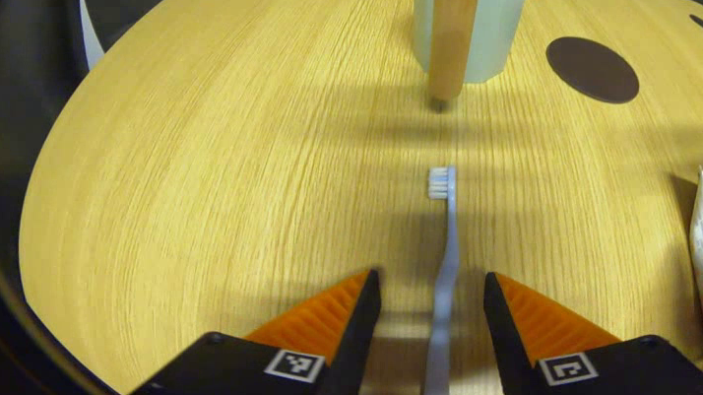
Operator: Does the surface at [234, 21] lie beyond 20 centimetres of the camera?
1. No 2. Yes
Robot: 2
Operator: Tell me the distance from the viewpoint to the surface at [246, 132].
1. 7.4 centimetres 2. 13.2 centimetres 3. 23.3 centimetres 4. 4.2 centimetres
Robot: 3
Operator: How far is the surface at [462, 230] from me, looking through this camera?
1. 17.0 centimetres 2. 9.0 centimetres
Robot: 1
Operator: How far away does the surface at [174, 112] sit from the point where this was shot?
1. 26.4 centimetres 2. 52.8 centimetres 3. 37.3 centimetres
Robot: 1
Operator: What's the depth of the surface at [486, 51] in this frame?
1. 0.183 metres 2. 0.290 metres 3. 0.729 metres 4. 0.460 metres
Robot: 1
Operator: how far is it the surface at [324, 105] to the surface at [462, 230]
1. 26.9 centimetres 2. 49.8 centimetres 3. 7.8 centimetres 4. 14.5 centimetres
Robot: 4
